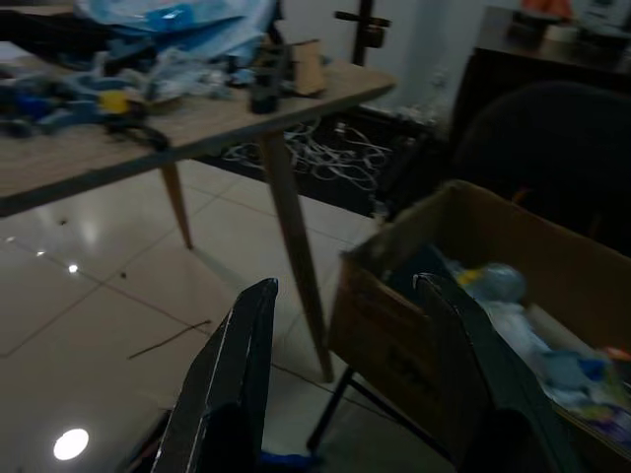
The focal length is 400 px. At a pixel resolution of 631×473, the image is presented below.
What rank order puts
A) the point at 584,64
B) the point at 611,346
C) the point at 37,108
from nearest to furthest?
the point at 37,108, the point at 611,346, the point at 584,64

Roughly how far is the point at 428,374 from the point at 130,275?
99.9 cm

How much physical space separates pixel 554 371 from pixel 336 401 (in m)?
0.437

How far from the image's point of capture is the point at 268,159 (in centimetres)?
58.5

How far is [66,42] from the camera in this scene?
0.477m

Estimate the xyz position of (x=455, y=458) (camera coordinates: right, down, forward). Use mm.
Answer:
(29, 46, 82)

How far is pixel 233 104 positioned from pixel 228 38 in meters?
0.167

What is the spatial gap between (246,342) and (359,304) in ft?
1.344

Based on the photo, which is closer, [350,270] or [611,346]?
[350,270]

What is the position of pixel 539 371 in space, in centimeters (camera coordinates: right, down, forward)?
(27.1, 16.5, 48.5)

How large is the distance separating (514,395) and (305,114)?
1.368 ft

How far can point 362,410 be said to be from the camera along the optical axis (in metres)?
0.904

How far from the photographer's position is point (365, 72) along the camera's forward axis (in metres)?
0.572

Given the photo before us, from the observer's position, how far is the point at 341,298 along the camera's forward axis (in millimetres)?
502

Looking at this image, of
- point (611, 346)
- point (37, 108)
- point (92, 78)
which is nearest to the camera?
point (37, 108)

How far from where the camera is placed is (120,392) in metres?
0.890

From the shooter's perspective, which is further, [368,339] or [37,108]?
[368,339]

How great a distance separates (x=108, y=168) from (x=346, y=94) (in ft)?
0.969

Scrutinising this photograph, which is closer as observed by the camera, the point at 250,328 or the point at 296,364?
the point at 250,328

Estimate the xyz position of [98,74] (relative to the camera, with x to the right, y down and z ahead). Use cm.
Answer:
(-23.9, -17.6, 44.2)

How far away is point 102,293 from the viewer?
1122 mm

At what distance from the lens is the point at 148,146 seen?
34.5cm

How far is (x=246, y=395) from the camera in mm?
71
